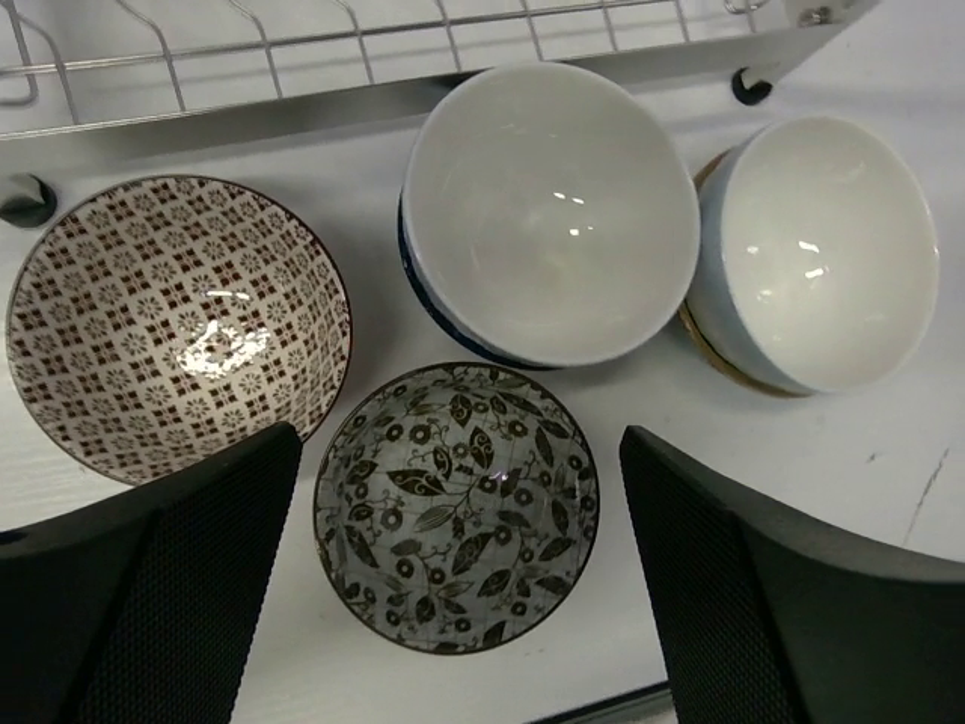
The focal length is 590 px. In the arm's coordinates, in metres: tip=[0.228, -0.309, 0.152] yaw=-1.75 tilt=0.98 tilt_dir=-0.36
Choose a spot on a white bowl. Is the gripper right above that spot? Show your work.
White bowl: pixel (551, 214)
Spot straight below the gripper: (400, 424)
Gap right in the image ≈ 0.065 m
Gap up in the image ≈ 0.096 m
Image right, in the arm's axes = (cos(yaw), sin(yaw)) = (cos(-1.75), sin(-1.75)) = (-0.178, -0.984)
Image up, in the arm's axes = (-sin(yaw), cos(yaw)) = (0.984, -0.178)
Move = gap right × image right + gap up × image up = 0.065 × (-0.178, -0.984) + 0.096 × (0.984, -0.178) = (0.083, -0.081) m
New position = tip + move = (0.228, -0.309) + (0.083, -0.081) = (0.311, -0.390) m
Distance to move = √(0.083² + (-0.081)²) = 0.116 m
Lined up (within 0.02 m)? 0.116 ≥ 0.02, so no
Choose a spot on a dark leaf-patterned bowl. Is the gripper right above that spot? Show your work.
Dark leaf-patterned bowl: pixel (457, 490)
Spot straight below the gripper: (400, 424)
Gap right in the image ≈ 0.030 m
Gap up in the image ≈ -0.033 m
Image right, in the arm's axes = (cos(yaw), sin(yaw)) = (cos(-1.75), sin(-1.75)) = (-0.178, -0.984)
Image up, in the arm's axes = (-sin(yaw), cos(yaw)) = (0.984, -0.178)
Move = gap right × image right + gap up × image up = 0.030 × (-0.178, -0.984) + (-0.033) × (0.984, -0.178) = (-0.038, -0.024) m
New position = tip + move = (0.228, -0.309) + (-0.038, -0.024) = (0.190, -0.333) m
Distance to move = √((-0.038)² + (-0.024)²) = 0.045 m
Lined up (within 0.02 m)? 0.045 ≥ 0.02, so no
